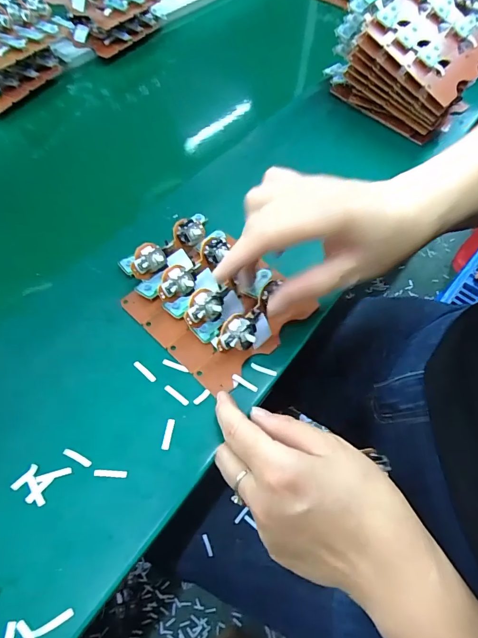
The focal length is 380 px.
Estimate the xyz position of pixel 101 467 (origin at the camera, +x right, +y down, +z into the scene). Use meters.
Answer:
(-0.092, 0.099, 0.254)

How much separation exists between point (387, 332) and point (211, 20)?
647 mm

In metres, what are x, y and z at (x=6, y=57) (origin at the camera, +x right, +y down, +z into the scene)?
(-0.280, -0.315, 0.464)

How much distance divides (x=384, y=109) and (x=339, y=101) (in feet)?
0.222

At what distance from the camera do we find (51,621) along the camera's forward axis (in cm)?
20.9

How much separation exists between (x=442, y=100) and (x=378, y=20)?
0.107 m

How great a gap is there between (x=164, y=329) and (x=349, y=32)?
40.7 cm

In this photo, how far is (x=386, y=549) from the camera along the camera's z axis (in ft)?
0.628

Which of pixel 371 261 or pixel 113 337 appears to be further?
pixel 113 337

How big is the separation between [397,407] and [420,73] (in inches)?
13.78

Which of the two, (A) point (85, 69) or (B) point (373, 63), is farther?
(A) point (85, 69)

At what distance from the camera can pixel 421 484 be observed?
0.287 metres

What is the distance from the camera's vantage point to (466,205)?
0.266 m

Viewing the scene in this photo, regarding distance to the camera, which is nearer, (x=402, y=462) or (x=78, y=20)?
(x=402, y=462)

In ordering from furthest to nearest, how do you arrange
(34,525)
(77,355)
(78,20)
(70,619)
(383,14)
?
(78,20) → (383,14) → (77,355) → (34,525) → (70,619)

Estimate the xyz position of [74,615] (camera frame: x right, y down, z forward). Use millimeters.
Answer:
(-91, 164, 211)

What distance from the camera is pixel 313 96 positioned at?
1.658 feet

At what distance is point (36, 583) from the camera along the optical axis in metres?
0.219

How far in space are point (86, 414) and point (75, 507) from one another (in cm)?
6.0

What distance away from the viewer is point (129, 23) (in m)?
0.562

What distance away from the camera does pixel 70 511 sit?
0.786 ft

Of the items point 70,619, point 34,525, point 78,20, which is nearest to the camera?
point 70,619

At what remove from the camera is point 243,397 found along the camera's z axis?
287 mm
